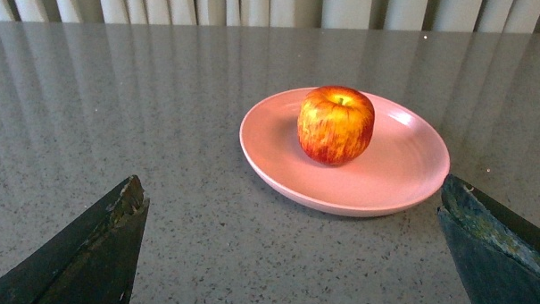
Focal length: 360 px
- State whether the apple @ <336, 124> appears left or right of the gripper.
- Right
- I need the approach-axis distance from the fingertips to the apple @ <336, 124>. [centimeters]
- Around 18 cm
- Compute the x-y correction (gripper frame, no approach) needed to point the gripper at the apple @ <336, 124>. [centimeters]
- Right 6 cm and down 10 cm
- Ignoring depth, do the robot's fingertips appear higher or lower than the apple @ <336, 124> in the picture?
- Lower
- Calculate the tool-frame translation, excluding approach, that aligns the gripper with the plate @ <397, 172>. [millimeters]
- Right 125 mm and down 150 mm
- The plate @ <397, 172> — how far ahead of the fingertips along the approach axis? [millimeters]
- Around 177 mm
